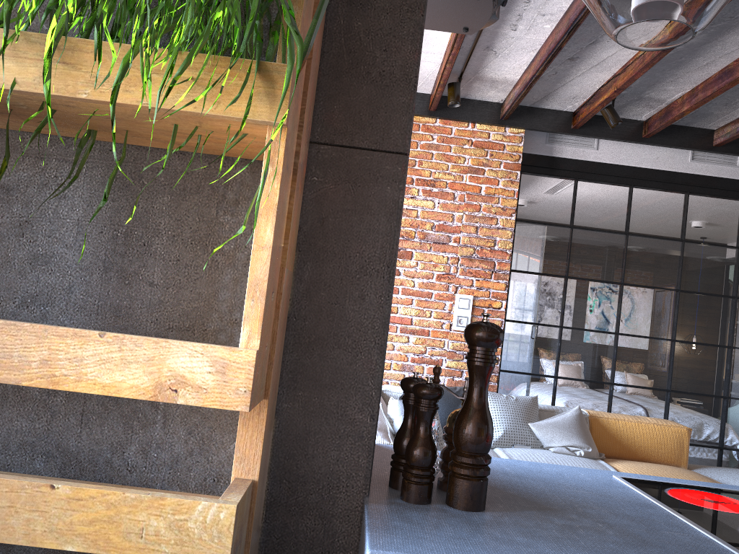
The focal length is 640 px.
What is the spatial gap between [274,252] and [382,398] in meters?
3.30

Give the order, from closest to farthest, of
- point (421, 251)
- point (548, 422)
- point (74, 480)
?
1. point (74, 480)
2. point (548, 422)
3. point (421, 251)

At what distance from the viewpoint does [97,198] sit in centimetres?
93

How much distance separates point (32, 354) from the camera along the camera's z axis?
0.71 meters

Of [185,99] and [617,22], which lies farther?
[617,22]

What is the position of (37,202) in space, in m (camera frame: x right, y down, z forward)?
(-0.48, -0.11, 0.93)

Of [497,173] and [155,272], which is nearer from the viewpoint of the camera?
[155,272]

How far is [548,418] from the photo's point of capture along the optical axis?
4.03m

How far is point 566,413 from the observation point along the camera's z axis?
4.10 metres

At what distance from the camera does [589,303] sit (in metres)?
4.77

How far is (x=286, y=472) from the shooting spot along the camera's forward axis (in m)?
0.92

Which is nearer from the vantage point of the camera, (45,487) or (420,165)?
(45,487)

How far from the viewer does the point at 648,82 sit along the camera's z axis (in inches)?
155

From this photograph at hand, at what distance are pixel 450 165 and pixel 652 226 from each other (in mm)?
1611

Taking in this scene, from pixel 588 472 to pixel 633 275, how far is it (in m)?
3.86

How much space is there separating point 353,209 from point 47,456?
562 millimetres

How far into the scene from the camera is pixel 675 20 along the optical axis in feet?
3.62

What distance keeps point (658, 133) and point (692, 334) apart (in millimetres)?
1510

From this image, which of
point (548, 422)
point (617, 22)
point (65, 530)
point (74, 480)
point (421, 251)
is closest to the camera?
point (65, 530)

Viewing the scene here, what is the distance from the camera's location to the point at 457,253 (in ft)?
15.0

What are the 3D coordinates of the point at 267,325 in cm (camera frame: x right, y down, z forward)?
(-12, 5, 77)

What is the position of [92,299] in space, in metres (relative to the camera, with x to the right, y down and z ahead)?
(-0.40, 0.03, 0.92)

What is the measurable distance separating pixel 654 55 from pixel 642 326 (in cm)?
217
